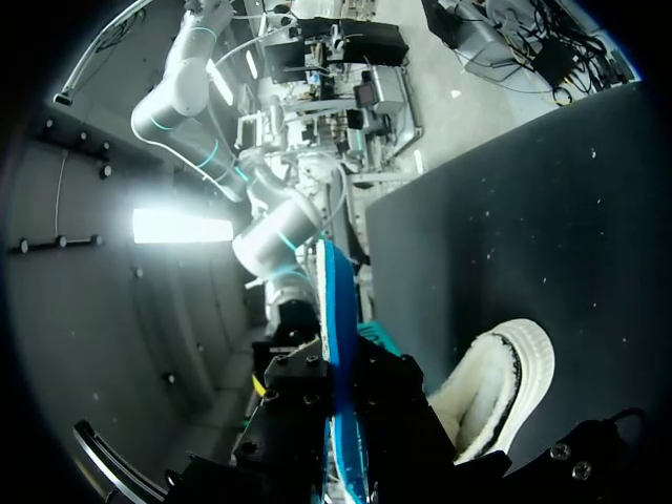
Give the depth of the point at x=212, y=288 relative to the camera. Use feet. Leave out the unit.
11.0
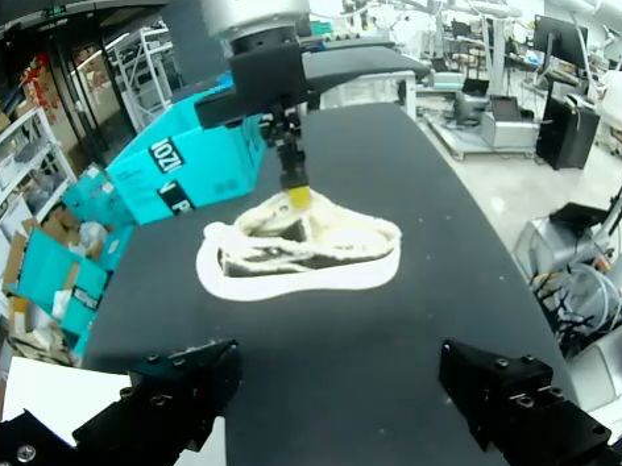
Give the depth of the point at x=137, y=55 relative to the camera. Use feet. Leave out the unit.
8.3
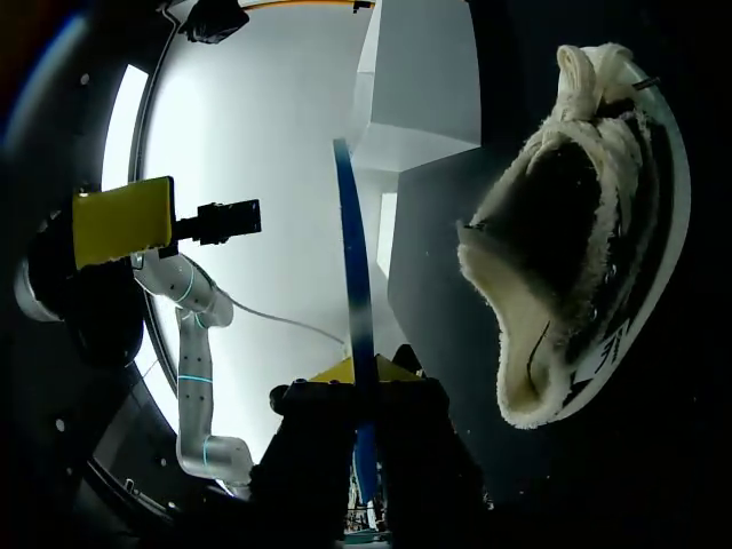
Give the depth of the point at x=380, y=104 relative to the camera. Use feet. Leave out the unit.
0.7
